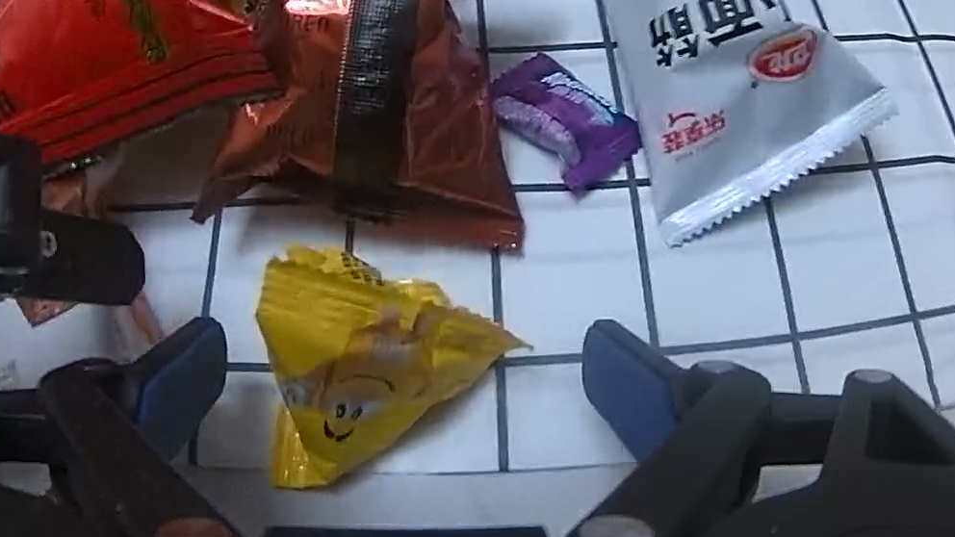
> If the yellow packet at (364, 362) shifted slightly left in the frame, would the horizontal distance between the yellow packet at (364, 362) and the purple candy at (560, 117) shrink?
No
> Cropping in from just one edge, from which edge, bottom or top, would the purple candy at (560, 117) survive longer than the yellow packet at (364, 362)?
Bottom
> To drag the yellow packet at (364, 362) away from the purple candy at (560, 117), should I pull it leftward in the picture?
Yes
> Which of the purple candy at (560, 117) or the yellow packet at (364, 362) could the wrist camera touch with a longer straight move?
The purple candy
